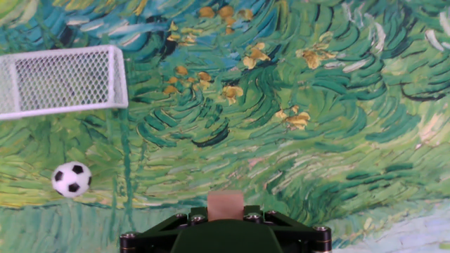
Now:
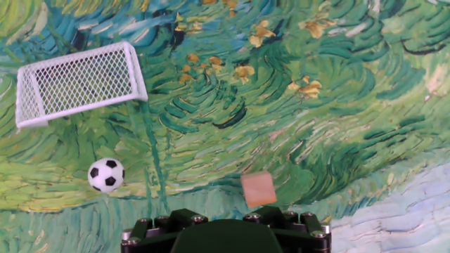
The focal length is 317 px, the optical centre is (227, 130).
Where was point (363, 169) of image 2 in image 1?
[341, 210]
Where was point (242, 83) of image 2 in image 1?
[229, 103]
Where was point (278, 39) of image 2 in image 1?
[272, 64]
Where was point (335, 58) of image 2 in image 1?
[328, 92]
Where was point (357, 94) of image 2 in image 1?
[346, 132]
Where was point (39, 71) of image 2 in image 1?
[19, 61]
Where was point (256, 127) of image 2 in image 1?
[237, 151]
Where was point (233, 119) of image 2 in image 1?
[214, 139]
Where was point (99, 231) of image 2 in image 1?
[58, 234]
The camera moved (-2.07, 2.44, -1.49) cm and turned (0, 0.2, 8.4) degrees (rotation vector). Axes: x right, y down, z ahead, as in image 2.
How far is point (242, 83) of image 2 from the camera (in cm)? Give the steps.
Same point in image 1: (229, 103)
Lens distortion: small
Without the rotation = (229, 103) rotated by (0, -0.2, -8.4) degrees = (224, 103)
Shift in y = 103 - 83 = 20 px
Pixels from centre = 103 - 130 = -27 px
Depth = (focal length · move down - pixels from centre · move ahead) / shift = (317 · 2.44 - (-27) · (-1.49)) / 20 = (773.48 - 40.23) / 20 = 733.25 / 20 = 36.7 cm
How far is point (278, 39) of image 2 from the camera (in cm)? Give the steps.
Same point in image 1: (272, 64)
Lens distortion: small
Without the rotation = (272, 64) rotated by (0, -0.2, -8.4) degrees = (261, 58)
Shift in y = 58 - 39 = 19 px
Pixels from centre = 58 - 130 = -72 px
Depth = (focal length · move down - pixels from centre · move ahead) / shift = (317 · 2.44 - (-72) · (-1.49)) / 19 = (773.48 - 107.28) / 19 = 666.2 / 19 = 35.1 cm
